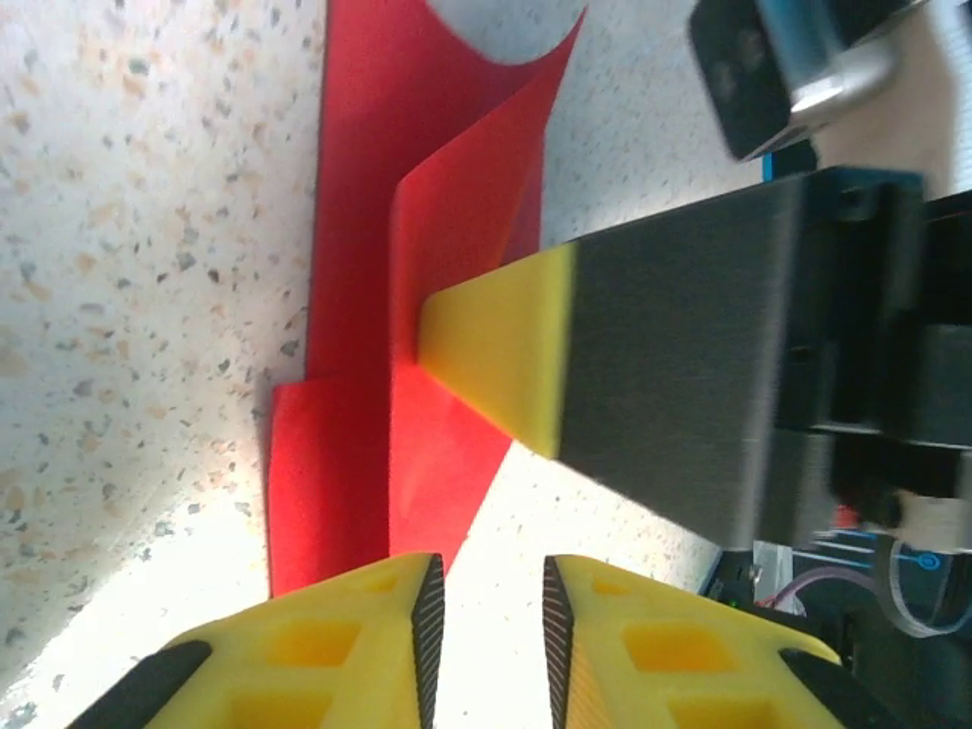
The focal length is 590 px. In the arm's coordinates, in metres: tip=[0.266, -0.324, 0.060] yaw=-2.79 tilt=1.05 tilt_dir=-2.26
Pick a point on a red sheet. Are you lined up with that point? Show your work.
Red sheet: pixel (383, 463)
Where the gripper would land if lowered straight down: (292, 526)
Gap right in the picture ≈ 0.026 m
Gap up in the picture ≈ 0.010 m
Picture right, in the arm's axes = (cos(yaw), sin(yaw)) = (cos(-2.79), sin(-2.79)) = (-0.939, -0.344)
Picture up, in the arm's axes = (-sin(yaw), cos(yaw)) = (0.344, -0.939)
Move = gap right · picture right + gap up · picture up = 0.026 · (-0.939, -0.344) + 0.010 · (0.344, -0.939) = (-0.021, -0.018) m
Goal = tip + move = (0.266, -0.324) + (-0.021, -0.018) = (0.245, -0.342) m
Distance to move = √((-0.021)² + (-0.018)²) = 0.028 m
Lined up (within 0.02 m)? 0.028 ≥ 0.02, so no
